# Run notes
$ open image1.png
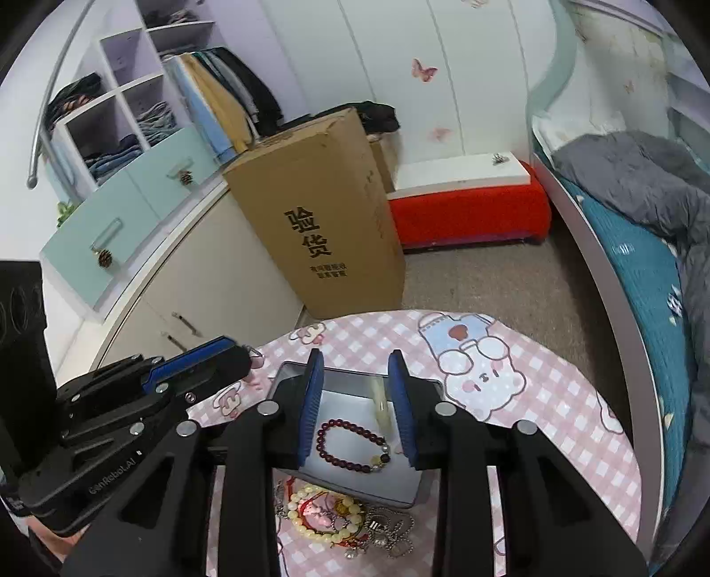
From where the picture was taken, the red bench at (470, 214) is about 111.4 centimetres away.
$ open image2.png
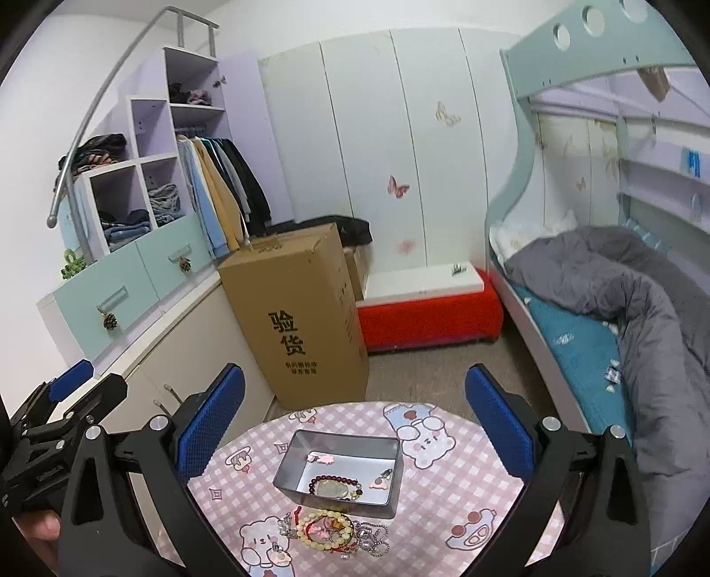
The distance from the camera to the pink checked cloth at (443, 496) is 25.8 centimetres.
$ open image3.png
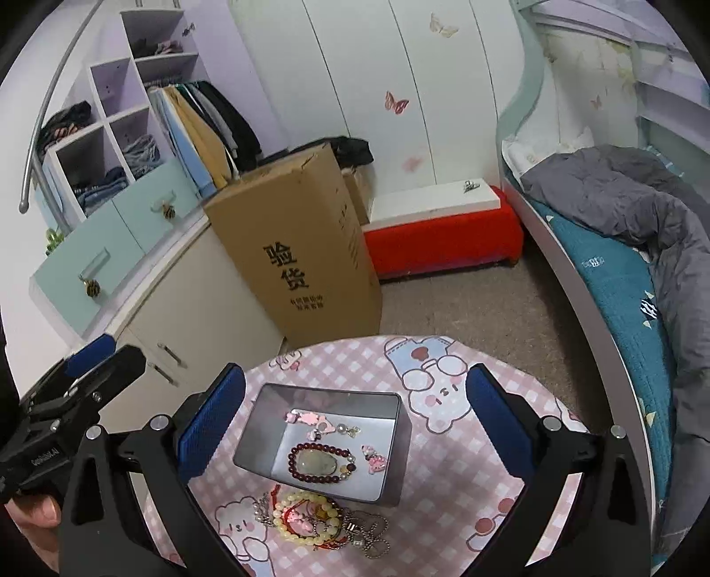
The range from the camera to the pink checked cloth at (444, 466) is 20.2 centimetres.
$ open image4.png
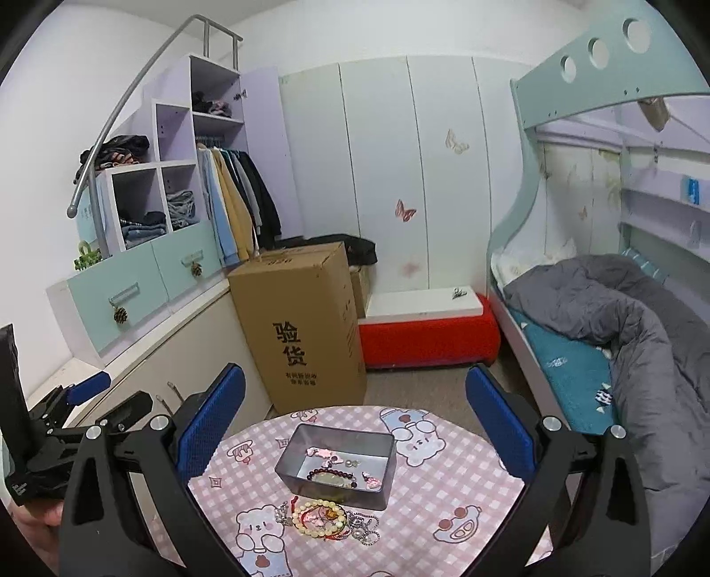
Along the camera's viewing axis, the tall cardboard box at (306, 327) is 105.9 centimetres out.
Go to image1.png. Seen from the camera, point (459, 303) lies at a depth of 113.1 centimetres.
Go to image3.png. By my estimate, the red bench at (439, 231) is 118.4 centimetres from the camera.
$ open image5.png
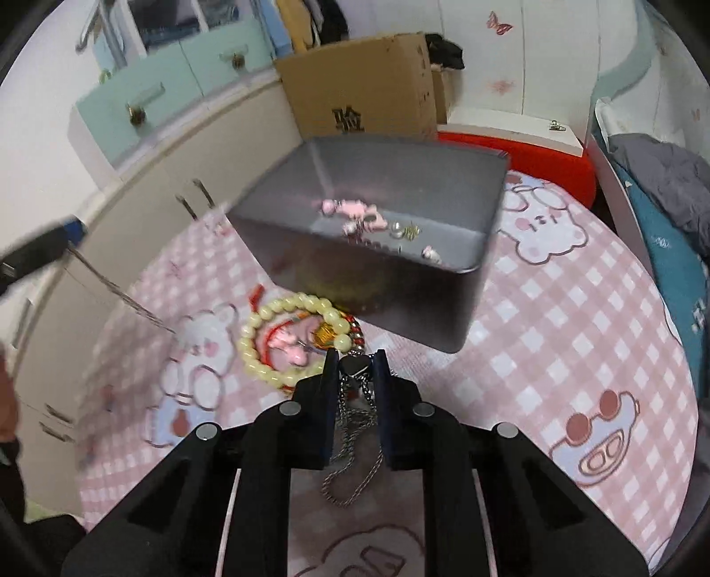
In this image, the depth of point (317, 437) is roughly 6.8 centimetres.
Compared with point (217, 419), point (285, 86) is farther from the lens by 59.0 centimetres.
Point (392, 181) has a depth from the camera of 18.1 centimetres.
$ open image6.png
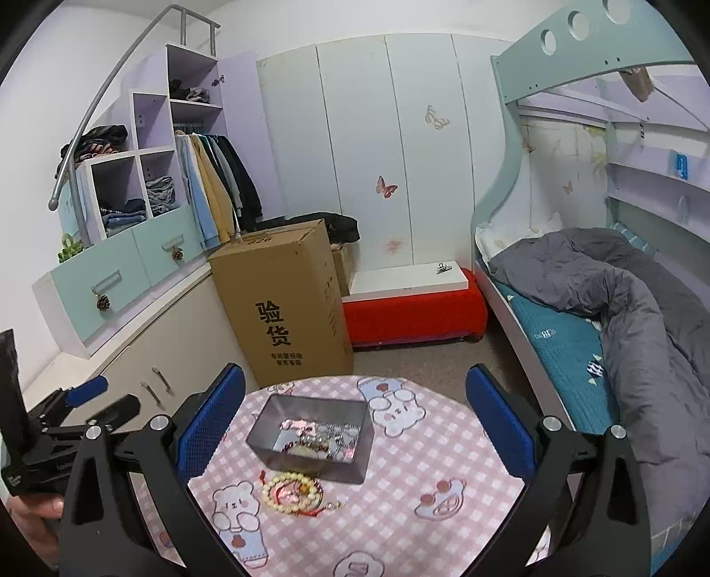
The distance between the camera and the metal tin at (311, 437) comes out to 35.0 centimetres.
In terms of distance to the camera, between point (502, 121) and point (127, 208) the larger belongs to point (502, 121).
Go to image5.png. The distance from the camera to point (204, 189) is 64.7 centimetres.
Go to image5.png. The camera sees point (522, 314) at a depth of 13.6 centimetres.
